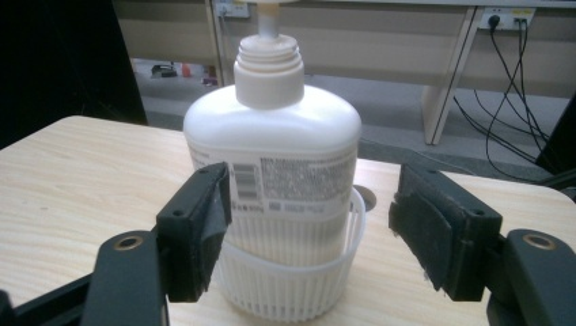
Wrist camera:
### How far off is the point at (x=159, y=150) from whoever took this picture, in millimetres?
448 mm.

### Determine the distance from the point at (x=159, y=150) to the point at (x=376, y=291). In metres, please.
0.36 m.

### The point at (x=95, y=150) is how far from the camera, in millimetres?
451 mm.

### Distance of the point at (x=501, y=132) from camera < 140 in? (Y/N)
Y.

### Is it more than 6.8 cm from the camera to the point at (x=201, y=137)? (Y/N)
Y.

